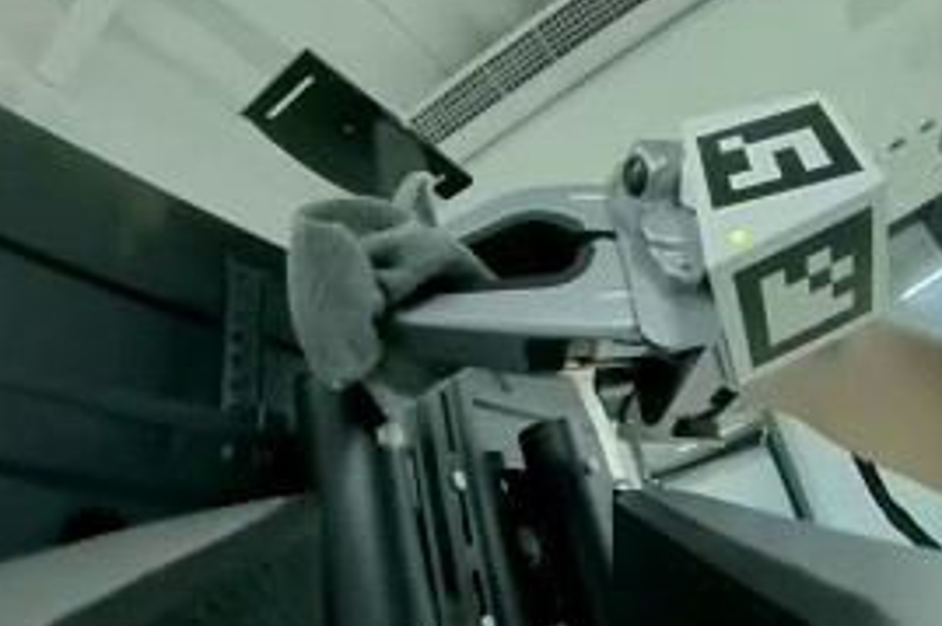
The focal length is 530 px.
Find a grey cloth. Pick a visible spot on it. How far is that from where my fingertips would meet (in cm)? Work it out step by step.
Where the fingertips would meet: pixel (503, 489), depth ≈ 11.0 cm
Grey cloth: pixel (358, 257), depth ≈ 19.5 cm
Ahead = object depth − fingertip depth = 19.5 − 11.0 = 8.5 cm
Right of the fingertips ≈ -4.8 cm
Down from the fingertips ≈ -4.9 cm
Straight-line distance = √(ahead² + right² + down²) = √(8.5² + (-4.8)² + (-4.9)²) = 10.9 cm
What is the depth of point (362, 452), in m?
0.220
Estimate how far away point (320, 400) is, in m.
0.234
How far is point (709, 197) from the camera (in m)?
0.176
